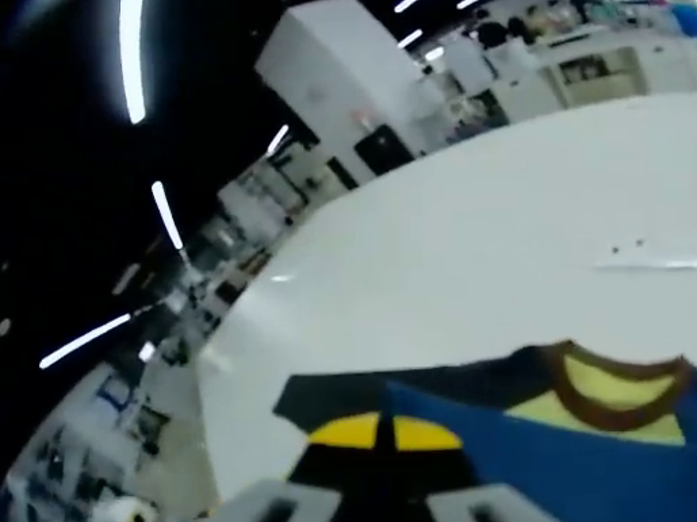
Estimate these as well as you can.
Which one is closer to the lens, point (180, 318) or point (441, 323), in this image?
point (441, 323)
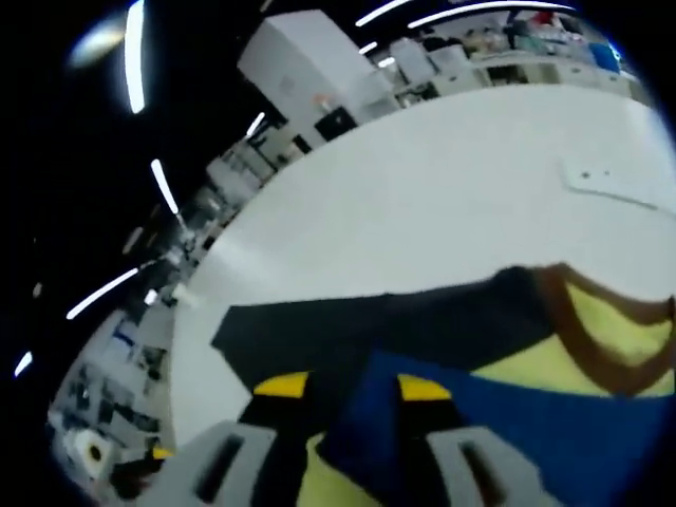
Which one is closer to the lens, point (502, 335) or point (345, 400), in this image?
point (502, 335)
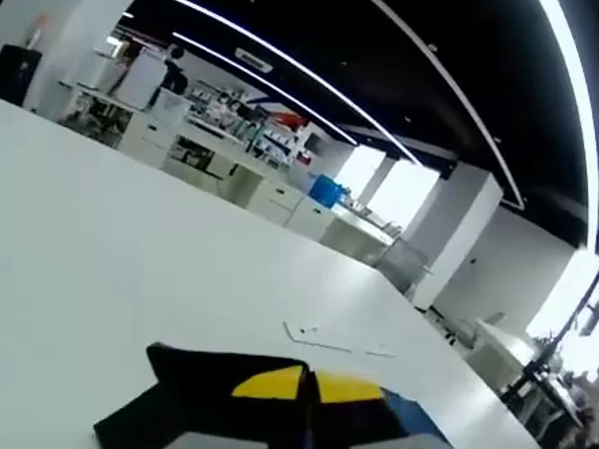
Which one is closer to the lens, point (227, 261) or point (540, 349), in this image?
point (227, 261)
